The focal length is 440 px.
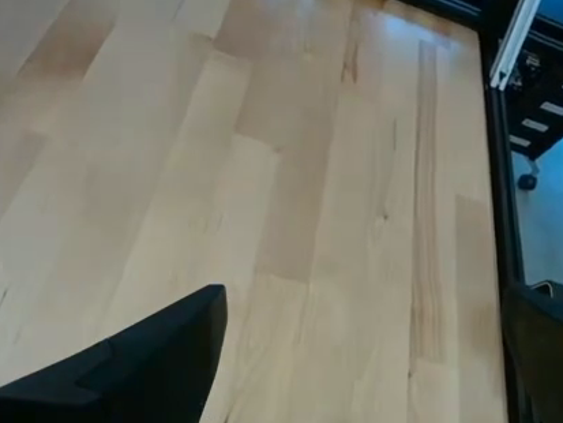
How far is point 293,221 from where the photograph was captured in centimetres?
39.1

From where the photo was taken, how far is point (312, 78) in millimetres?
482

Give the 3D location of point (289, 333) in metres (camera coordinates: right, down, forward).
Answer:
(0.007, 0.095, 0.343)

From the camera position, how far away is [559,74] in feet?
2.041

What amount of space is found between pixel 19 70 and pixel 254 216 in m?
0.238

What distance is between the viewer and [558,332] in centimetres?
7.9

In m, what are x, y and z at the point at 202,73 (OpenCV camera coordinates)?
(-0.077, -0.137, 0.450)

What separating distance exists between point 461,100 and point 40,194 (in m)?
0.456

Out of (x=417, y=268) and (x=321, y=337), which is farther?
(x=417, y=268)

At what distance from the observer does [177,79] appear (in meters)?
0.439

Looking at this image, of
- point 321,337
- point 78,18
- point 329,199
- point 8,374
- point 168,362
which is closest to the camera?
point 168,362

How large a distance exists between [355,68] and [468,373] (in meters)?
0.344

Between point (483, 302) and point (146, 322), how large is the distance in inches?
15.05

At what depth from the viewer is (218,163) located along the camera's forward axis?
40.4 cm

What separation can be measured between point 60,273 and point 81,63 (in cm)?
20.4

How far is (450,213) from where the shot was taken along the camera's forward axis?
1.433ft

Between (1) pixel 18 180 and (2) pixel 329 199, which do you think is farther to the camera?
(2) pixel 329 199

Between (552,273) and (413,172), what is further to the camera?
(552,273)

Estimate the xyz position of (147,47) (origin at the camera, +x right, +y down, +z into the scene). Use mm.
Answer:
(-129, -161, 450)

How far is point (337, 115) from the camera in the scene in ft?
1.525

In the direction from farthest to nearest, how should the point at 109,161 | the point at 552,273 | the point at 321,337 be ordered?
1. the point at 552,273
2. the point at 109,161
3. the point at 321,337

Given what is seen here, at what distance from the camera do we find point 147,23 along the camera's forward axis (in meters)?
0.465

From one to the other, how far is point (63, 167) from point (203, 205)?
11.3cm
